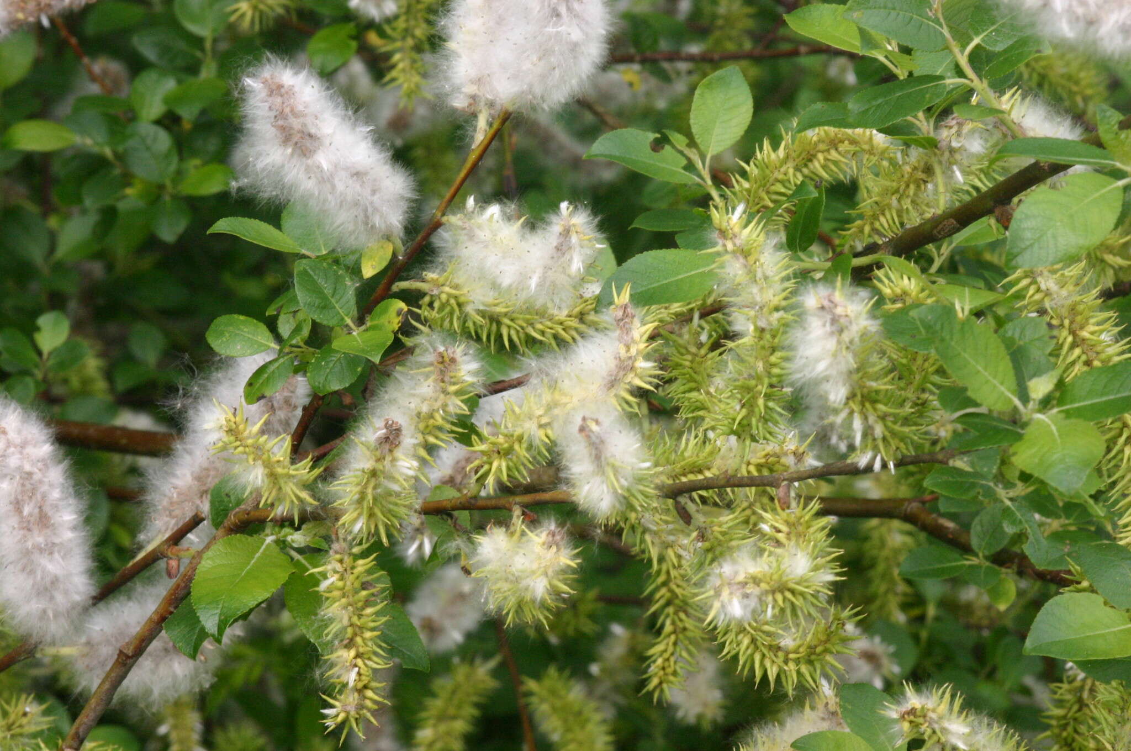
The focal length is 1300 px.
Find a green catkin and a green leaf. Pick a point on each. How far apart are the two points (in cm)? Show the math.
Green catkin: at (354, 637), depth ≈ 31.8 cm
Green leaf: at (1056, 152), depth ≈ 30.1 cm
Difference in the image plane ≈ 20.2 cm
Depth difference = 31.8 − 30.1 = 1.7 cm
Distance = √(difference in the image plane² + depth difference²) = √(20.2² + 1.7²) = 20.3 cm
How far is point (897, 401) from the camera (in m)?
0.322
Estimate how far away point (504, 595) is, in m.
0.329
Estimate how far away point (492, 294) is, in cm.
35.3
